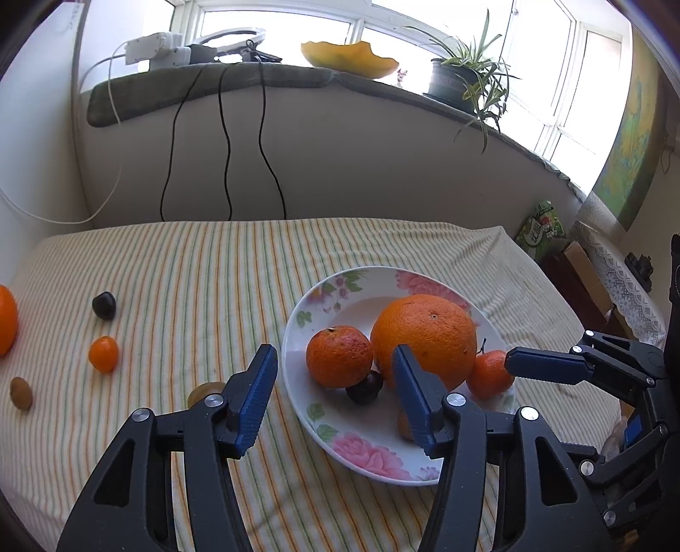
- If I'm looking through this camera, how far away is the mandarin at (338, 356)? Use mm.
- 133 millimeters
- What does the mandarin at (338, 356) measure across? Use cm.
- 3.7 centimeters
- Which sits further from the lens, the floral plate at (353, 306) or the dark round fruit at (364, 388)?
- the floral plate
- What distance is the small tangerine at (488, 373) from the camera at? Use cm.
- 14.4 centimeters
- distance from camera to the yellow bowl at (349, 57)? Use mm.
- 302 millimeters
